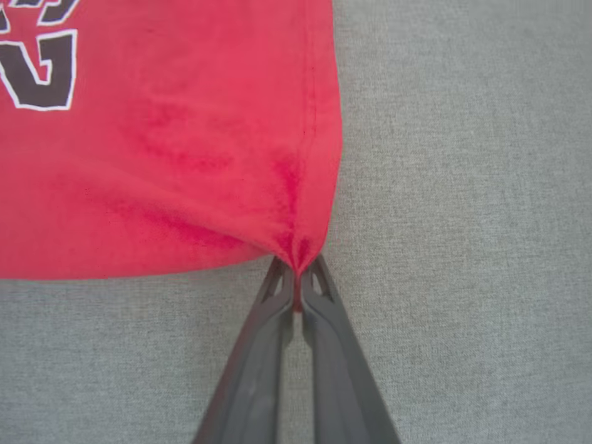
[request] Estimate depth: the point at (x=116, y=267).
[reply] about 15.2 cm
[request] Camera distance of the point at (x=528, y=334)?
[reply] about 14.2 cm
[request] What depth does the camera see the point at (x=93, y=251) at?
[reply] about 15.3 cm
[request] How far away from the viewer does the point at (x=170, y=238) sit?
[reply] about 15.4 cm
